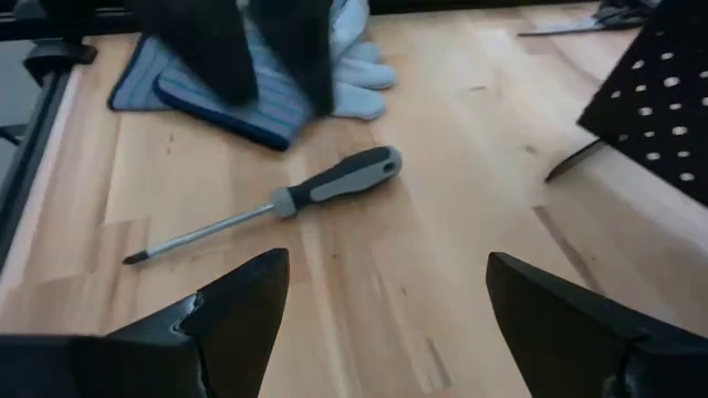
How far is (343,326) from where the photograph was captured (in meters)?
0.21

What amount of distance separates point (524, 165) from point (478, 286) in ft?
0.43

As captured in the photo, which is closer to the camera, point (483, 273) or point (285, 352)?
point (285, 352)

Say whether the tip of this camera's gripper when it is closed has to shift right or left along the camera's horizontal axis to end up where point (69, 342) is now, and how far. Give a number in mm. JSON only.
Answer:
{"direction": "left", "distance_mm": 38}

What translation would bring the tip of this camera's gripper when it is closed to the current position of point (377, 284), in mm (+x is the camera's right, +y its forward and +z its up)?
(4, 123, -36)

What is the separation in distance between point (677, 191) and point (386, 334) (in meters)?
0.28

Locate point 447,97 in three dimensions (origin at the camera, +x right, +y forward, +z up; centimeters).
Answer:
(9.3, 36.0, 10.4)

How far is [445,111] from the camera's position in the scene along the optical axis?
0.35 m

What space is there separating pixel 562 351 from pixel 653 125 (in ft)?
0.93

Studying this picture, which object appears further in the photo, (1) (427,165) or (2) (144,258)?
(1) (427,165)

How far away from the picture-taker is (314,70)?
0.17m

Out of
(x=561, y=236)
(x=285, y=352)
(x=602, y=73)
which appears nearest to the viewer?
(x=285, y=352)

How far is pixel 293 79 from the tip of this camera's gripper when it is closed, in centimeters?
11.3

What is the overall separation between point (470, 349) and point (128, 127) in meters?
0.32

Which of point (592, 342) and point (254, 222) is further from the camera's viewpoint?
point (254, 222)

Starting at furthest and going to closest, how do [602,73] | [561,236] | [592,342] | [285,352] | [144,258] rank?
[602,73], [561,236], [144,258], [285,352], [592,342]

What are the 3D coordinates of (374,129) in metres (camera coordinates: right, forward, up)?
(0.017, 0.322, 0.064)

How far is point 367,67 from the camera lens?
362mm

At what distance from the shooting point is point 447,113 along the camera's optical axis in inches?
13.54

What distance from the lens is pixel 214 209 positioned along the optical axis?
259mm

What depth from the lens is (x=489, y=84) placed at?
37.8 cm

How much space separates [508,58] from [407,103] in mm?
161

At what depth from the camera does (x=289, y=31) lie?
17.4 centimetres

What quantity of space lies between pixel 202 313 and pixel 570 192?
30.7cm

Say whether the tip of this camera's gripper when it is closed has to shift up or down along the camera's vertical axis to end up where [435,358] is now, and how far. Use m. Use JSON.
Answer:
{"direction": "down", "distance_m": 0.073}

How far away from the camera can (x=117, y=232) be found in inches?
9.54

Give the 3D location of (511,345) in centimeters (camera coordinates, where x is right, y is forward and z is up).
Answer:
(4.1, 9.2, -3.8)
